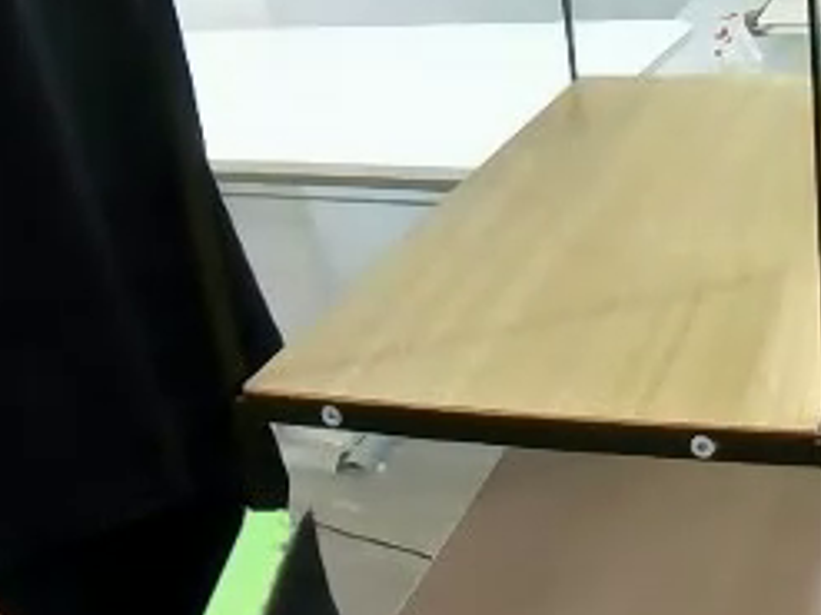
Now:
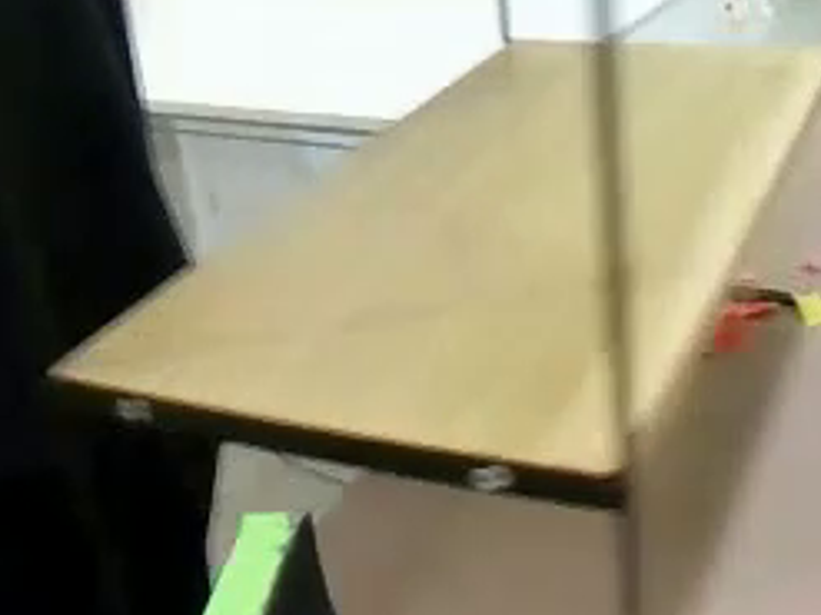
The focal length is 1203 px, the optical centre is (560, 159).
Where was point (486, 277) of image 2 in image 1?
[637, 281]
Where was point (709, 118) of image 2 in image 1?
[794, 136]
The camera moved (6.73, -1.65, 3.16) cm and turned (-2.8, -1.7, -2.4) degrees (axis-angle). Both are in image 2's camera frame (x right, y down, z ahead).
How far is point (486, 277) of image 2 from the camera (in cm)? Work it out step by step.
Match in image 1: (637, 281)
Lens distortion: small
With the camera's turn undone = (637, 281) rotated by (2.8, 1.7, 2.4) degrees = (669, 226)
Parallax in x = 669 − 486 = 183 px
Pixels from centre = 669 − 560 = 109 px
Depth = (focal length × move right − pixels from centre × move ahead) ÷ parallax = (1203 × 6.73 − 109 × 3.16) ÷ 183 = (8096.19 − 344.44) ÷ 183 = 7751.75 ÷ 183 = 42.4 cm
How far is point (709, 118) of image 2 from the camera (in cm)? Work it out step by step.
Match in image 1: (794, 136)
Lens distortion: small
With the camera's turn undone = (794, 136) rotated by (2.8, 1.7, 2.4) degrees = (834, 87)
Parallax in x = 834 − 709 = 125 px
Pixels from centre = 834 − 560 = 274 px
Depth = (focal length × move right − pixels from centre × move ahead) ÷ parallax = (1203 × 6.73 − 274 × 3.16) ÷ 125 = (8096.19 − 865.84) ÷ 125 = 7230.35 ÷ 125 = 57.8 cm
